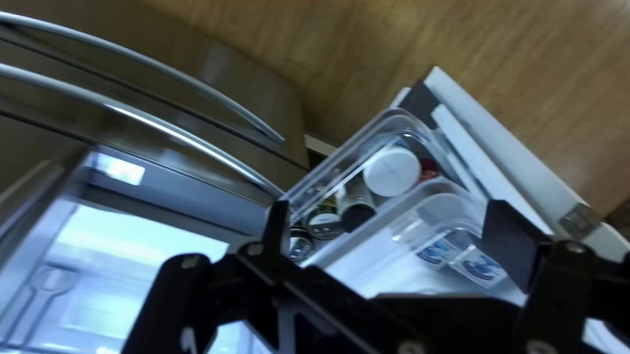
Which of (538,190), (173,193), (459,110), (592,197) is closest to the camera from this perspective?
(173,193)

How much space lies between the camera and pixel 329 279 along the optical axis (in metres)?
0.096

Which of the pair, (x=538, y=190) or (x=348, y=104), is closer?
(x=538, y=190)

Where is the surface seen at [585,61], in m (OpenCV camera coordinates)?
(1.142, -0.501, 1.539)

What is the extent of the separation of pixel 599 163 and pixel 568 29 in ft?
2.687

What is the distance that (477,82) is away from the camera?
156.8cm

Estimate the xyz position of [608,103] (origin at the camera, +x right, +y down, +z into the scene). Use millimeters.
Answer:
(1340, -350, 1668)

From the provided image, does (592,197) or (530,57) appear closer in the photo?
(530,57)

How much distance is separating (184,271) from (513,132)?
6.302 feet

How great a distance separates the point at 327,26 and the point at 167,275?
1421 millimetres

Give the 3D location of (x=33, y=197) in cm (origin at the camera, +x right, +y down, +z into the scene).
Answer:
(-36.4, 2.5, 46.3)

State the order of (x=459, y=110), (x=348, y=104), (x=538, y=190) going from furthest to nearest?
1. (x=348, y=104)
2. (x=459, y=110)
3. (x=538, y=190)

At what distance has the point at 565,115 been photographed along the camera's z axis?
1701 mm

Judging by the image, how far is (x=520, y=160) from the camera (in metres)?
0.960

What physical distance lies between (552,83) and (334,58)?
0.977m

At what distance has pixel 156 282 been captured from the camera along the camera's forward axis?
10.2 centimetres

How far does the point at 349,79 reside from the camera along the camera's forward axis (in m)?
1.518

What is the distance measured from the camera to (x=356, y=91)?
5.098 feet

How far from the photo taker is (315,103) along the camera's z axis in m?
1.574

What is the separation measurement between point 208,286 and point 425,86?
1474mm

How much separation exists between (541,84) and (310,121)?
1032 mm

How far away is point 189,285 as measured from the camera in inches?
3.93
